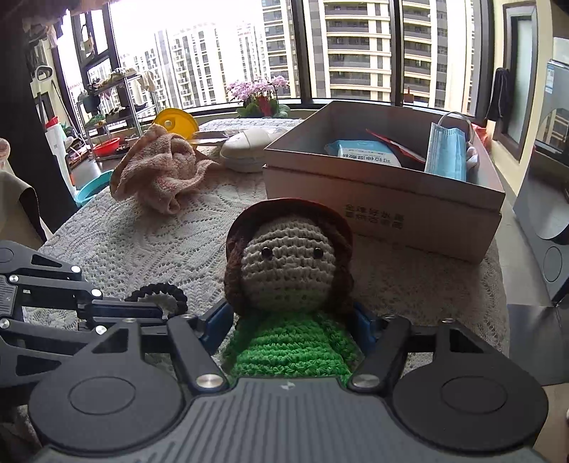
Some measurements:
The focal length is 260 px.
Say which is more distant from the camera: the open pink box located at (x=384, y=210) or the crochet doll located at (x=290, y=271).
The open pink box
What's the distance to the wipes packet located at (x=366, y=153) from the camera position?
25 cm
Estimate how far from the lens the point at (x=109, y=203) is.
33 cm
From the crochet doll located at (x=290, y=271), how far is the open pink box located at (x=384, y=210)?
12 cm
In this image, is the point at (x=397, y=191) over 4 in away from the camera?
Yep
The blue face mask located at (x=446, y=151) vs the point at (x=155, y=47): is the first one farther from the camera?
Nope
